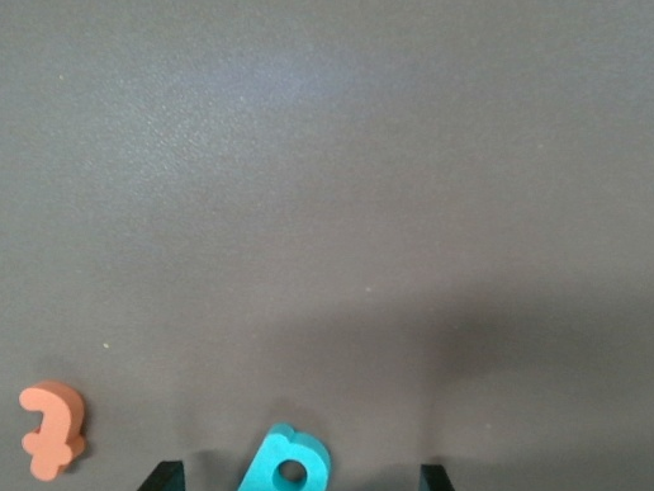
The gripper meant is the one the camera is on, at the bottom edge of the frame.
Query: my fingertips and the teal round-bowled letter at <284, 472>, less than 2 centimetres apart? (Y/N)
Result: Y.
